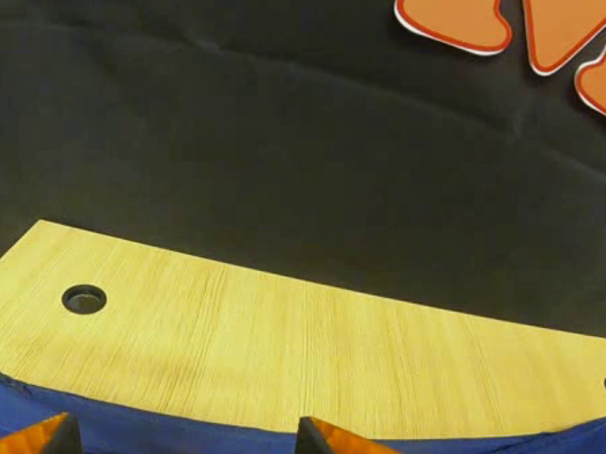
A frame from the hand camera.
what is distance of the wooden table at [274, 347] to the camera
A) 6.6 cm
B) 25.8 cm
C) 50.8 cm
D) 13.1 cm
C) 50.8 cm
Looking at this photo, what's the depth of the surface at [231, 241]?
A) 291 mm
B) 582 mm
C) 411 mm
B) 582 mm
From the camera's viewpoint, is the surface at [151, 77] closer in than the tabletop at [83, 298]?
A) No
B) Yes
B) Yes
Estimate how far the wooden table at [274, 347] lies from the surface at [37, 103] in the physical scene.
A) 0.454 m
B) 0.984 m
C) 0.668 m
A) 0.454 m
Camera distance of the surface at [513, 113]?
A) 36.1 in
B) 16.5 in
B) 16.5 in
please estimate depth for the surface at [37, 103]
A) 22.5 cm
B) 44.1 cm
B) 44.1 cm
